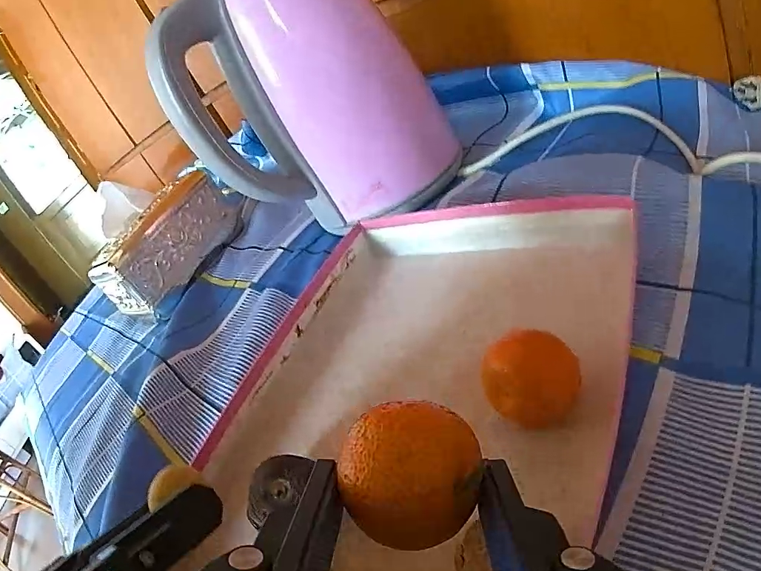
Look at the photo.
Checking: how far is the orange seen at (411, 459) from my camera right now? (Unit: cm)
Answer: Estimated at 10.4 cm.
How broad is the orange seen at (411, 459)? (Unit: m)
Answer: Around 0.036 m, I'd say.
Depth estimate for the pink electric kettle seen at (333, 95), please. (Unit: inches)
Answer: Maybe 11.1 in.
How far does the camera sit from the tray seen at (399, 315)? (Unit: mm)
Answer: 267 mm or so.
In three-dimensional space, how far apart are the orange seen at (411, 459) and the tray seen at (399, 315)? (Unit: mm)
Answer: About 169 mm, straight-line.
